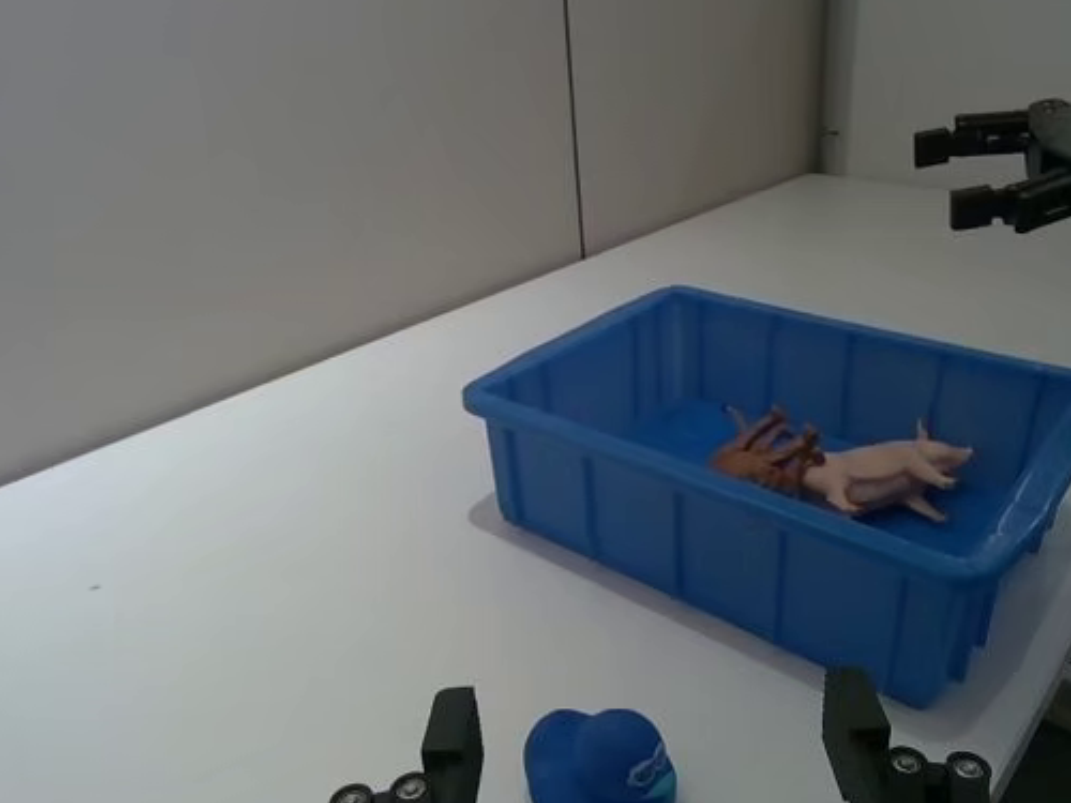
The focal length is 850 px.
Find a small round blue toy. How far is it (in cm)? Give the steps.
Pixel: (598, 780)
Endpoints: (528, 783), (675, 783)
Size in the image = 675 − 528 = 147 px
Actual size ≈ 4.6 cm
Depth = focal length × actual size ÷ size in the image = 850 × 4.6 ÷ 147 = 26.6 cm
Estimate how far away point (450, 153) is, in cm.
65.0
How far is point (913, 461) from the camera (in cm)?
39.2
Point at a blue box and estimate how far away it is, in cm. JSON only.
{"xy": [562, 420], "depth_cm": 35.7}
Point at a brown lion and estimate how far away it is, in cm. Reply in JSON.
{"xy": [757, 455], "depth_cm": 39.0}
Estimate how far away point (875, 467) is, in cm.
39.1
